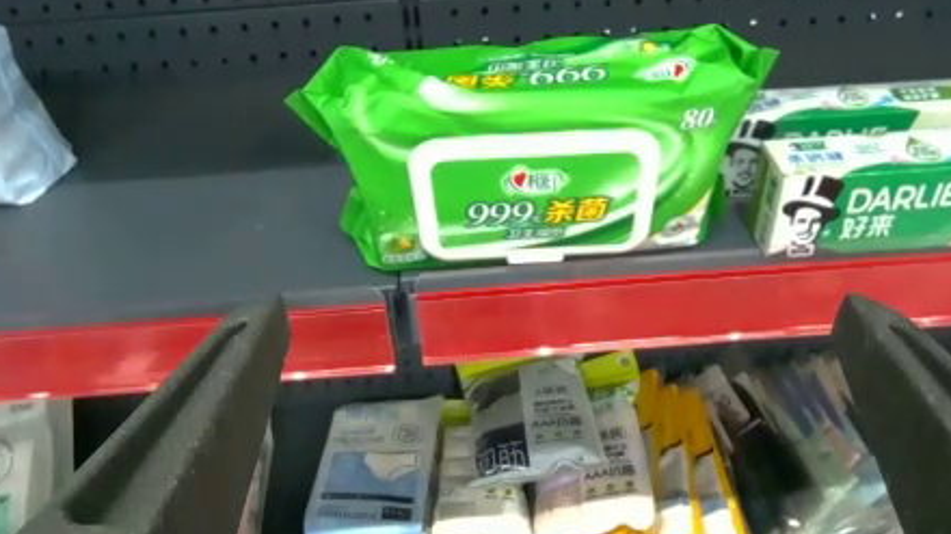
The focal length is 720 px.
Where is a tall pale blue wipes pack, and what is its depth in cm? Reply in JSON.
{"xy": [368, 498], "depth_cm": 72.7}
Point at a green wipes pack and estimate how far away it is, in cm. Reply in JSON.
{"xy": [532, 150], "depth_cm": 32.3}
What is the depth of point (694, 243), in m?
0.39
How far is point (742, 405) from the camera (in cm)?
76.0
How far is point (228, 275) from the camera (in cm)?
40.3
